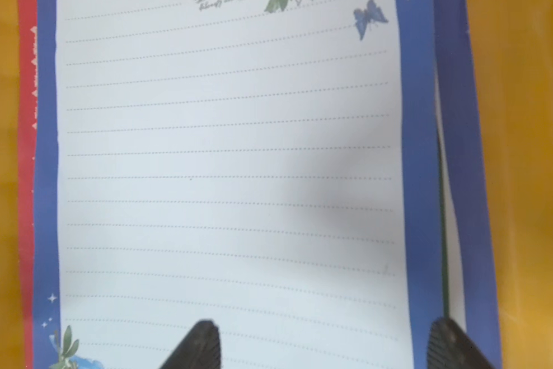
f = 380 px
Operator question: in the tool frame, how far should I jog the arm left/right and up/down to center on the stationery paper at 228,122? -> 3.3 centimeters left; 2.8 centimeters up.
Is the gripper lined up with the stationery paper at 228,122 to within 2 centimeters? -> Nope.
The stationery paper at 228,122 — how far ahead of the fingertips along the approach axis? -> 6.3 centimeters.
